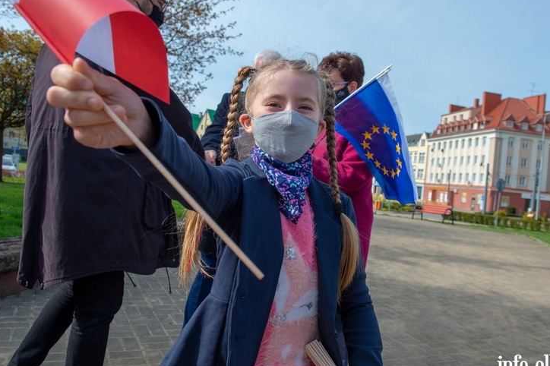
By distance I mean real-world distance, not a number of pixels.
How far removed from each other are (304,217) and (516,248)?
15446 millimetres

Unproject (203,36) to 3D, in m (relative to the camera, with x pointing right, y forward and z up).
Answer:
(-2.18, 13.74, 4.49)

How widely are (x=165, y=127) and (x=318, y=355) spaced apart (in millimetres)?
999

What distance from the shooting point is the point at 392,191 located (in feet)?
10.1

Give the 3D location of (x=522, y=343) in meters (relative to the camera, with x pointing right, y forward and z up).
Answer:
(2.62, 4.83, -1.70)

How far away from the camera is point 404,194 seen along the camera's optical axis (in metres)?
3.05

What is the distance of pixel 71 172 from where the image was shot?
6.28 ft

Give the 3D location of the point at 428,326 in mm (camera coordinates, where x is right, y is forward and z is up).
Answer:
(1705, 5065, -1601)

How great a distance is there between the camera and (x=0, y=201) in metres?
8.31

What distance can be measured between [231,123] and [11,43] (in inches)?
731

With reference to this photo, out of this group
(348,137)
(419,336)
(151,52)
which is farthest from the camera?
(419,336)

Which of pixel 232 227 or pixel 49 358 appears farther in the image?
pixel 49 358

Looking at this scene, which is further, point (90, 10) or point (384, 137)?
point (384, 137)

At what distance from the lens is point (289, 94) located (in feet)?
5.25

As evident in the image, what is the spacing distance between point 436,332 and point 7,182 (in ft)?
56.0

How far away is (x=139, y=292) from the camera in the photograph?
505cm

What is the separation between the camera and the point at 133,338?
12.1 ft

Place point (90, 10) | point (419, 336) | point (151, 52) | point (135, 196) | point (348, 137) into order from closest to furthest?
point (90, 10) < point (151, 52) < point (135, 196) < point (348, 137) < point (419, 336)

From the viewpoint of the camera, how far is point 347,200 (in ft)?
5.96

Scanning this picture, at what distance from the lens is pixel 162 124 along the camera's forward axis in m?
0.98

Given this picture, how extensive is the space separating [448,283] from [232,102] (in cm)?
696

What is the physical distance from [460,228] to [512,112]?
6053 centimetres

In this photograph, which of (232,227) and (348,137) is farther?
(348,137)
